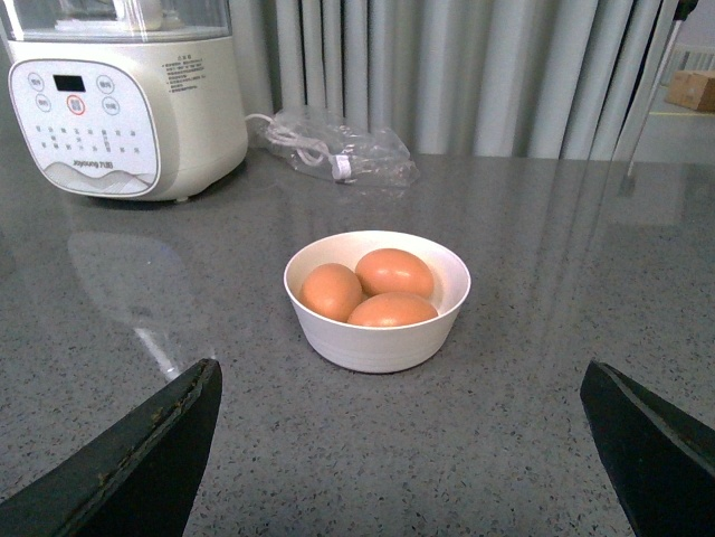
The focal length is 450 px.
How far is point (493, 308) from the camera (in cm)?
33.3
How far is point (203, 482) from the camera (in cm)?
21.1
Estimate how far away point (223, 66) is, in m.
0.492
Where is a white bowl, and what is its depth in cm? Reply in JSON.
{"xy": [365, 349], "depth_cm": 25.0}
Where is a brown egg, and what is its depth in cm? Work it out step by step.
Pixel: (388, 308)
Opposite edges: (354, 309), (435, 309)
Span in pixels = 435 - 354 = 81 px
Actual span: about 4.8 cm
Distance = focal length * actual span / span in pixels = 450 * 4.8 / 81 = 26.7 cm
